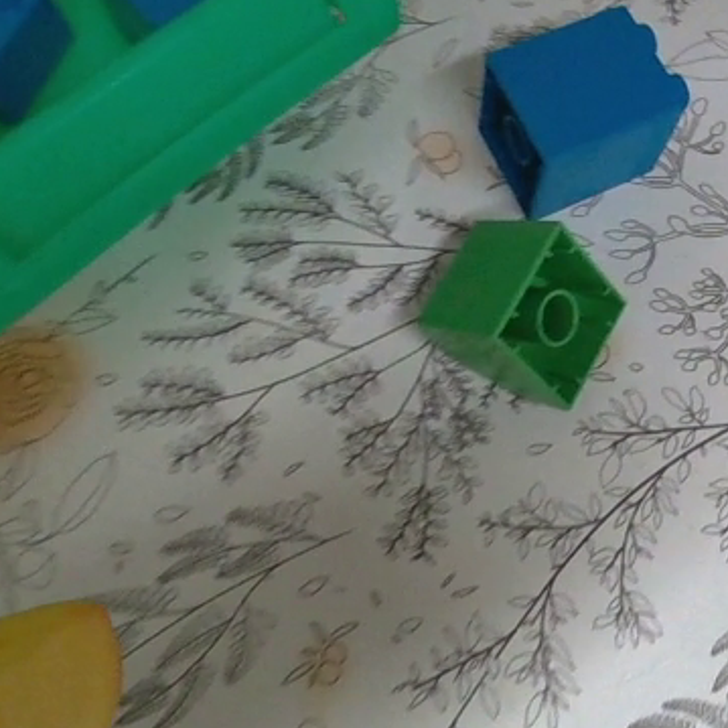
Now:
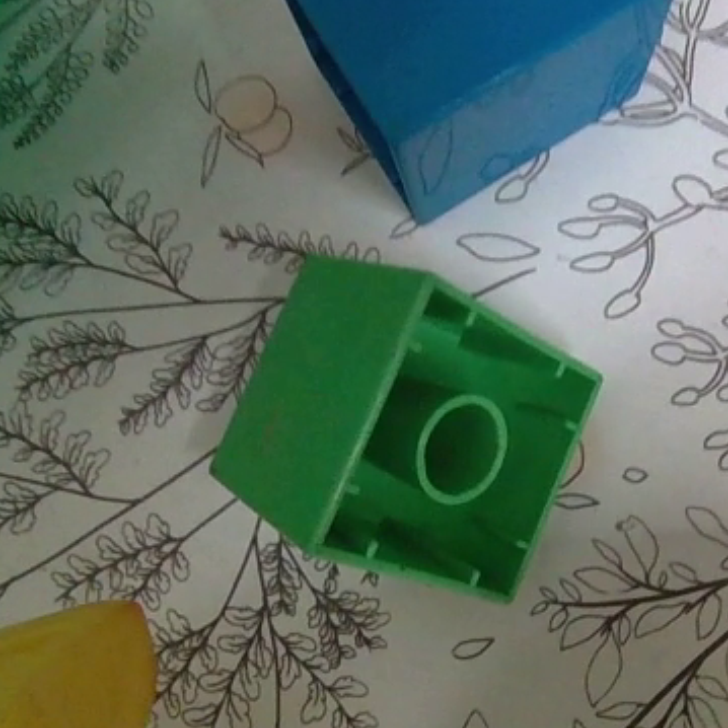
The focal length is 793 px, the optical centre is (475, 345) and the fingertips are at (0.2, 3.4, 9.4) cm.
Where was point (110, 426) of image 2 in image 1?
[342, 306]
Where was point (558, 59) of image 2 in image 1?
[616, 143]
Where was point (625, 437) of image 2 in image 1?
[632, 345]
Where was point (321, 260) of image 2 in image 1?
[484, 223]
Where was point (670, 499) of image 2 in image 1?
[654, 382]
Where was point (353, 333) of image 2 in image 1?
[513, 250]
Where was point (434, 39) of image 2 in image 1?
[567, 120]
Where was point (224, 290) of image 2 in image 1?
[415, 242]
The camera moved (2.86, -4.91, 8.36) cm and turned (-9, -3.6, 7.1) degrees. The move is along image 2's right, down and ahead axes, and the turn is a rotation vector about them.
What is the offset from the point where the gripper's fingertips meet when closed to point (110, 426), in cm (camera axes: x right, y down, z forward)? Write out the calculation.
In image 1: (342, 306)
Lens distortion: small
Without the rotation = (342, 306) rotated by (9, 3.6, -7.1) degrees = (379, 194)
Disparity in x = 379 − 110 = 269 px
Pixels from centre = 379 − 475 = -96 px
Depth = (focal length × move right − pixels from centre × move ahead) / disparity = (793 × 2.86 − (-96) × 8.36) / 269 = (2267.98 − (-802.56)) / 269 = 3070.54 / 269 = 11.4 cm
Right of the camera = (x − centre x) × depth / focal length = (110 − 475) × 11.4 / 793 = -5.2 cm
Down from the camera = (y − centre y) × depth / focal length = (426 − 345) × 11.4 / 793 = 1.2 cm
From the fingertips = (right, down, depth) − fingertips = (-5.2, 1.2, 11.4) − (0.2, 3.4, 9.4) = (-5.4, -2.2, 2.0) cm
Between the fingers? no
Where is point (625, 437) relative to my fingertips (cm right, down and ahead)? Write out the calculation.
In image 1: (632, 345)
Lens distortion: small
Without the rotation = (632, 345) rotated by (9, 3.6, -7.1) degrees = (678, 195)
Disparity in y = 195 − 437 = -242 px
Pixels from centre = 195 − 345 = -150 px
Depth = (focal length × move down − pixels from centre × move ahead) / disparity = (793 × (-4.91) − (-150) × 8.36) / (-242) = (-3893.63 − (-1254)) / (-242) = -2639.63 / (-242) = 10.9 cm
Right of the camera = (x − centre x) × depth / focal length = (625 − 475) × 10.9 / 793 = 2.1 cm
Down from the camera = (y − centre y) × depth / focal length = (437 − 345) × 10.9 / 793 = 1.3 cm
From the fingertips = (right, down, depth) − fingertips = (2.1, 1.3, 10.9) − (0.2, 3.4, 9.4) = (1.9, -2.1, 1.5) cm
Between the fingers? no
